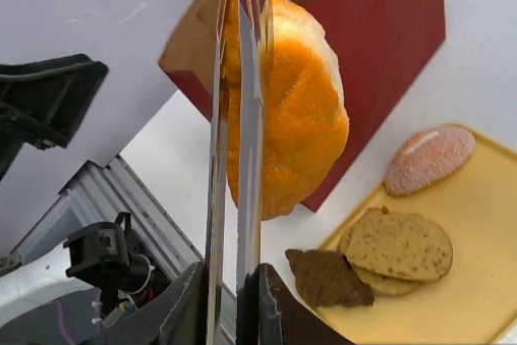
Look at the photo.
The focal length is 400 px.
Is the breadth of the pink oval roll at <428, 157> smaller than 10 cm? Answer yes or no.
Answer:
Yes.
